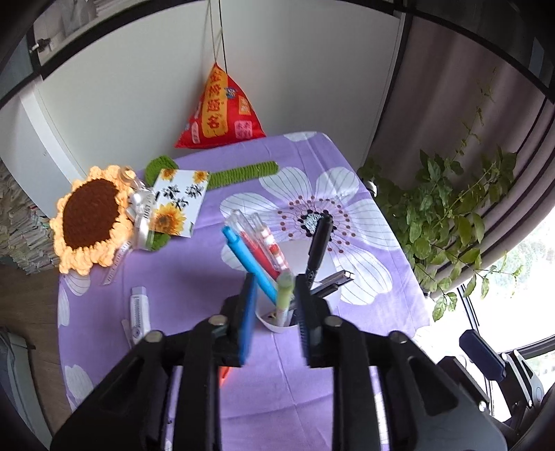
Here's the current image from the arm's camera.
| real distance the green pen near (284, 291) to pixel (425, 182) (m) | 0.480 |
| pixel (418, 303) vs the green pen near (284, 291) farther | pixel (418, 303) |
| spatial distance pixel (191, 271) to pixel (225, 154) (m) | 0.220 |
| larger camera distance pixel (446, 161) or pixel (115, 200) | pixel (446, 161) |
| depth at pixel (285, 292) (m) | 0.120 |
